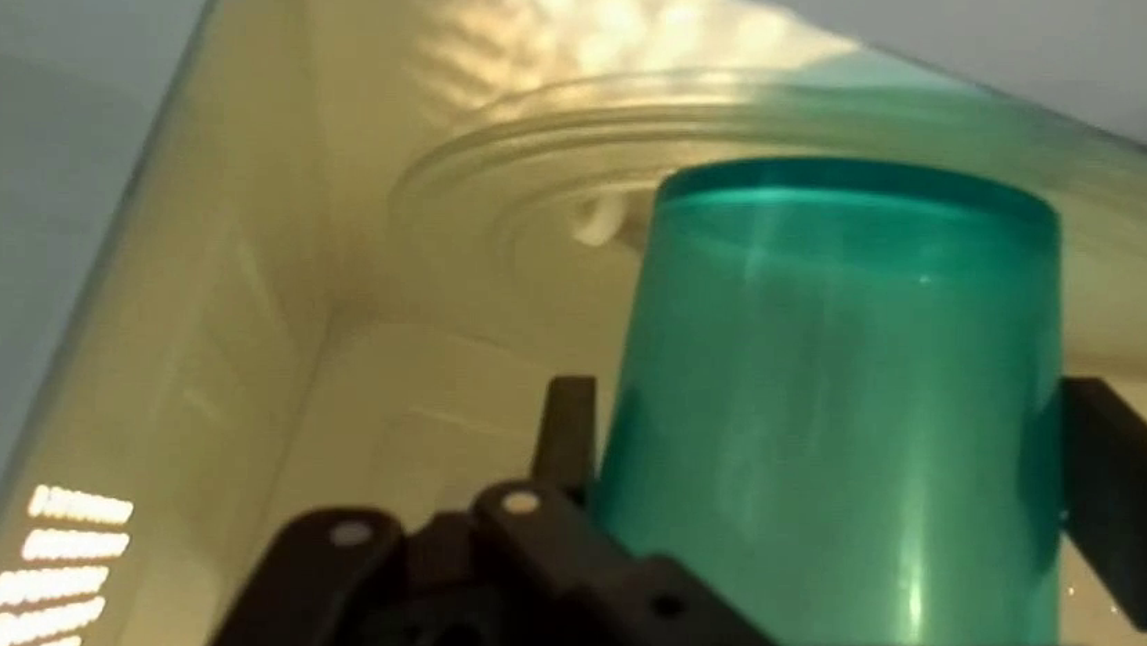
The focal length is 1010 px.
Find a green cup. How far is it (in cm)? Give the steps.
Pixel: (845, 396)
Opposite edges: (618, 400), (1058, 408)
Apparent span = sqrt((1058 - 618)**2 + (408 - 400)**2) = 440 px
True span ~ 6.7 cm
Depth = focal length * true span / apparent span = 1010 * 6.7 / 440 = 15.4 cm
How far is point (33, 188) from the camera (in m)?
0.112
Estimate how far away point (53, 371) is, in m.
0.110
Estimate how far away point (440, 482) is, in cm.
37.5
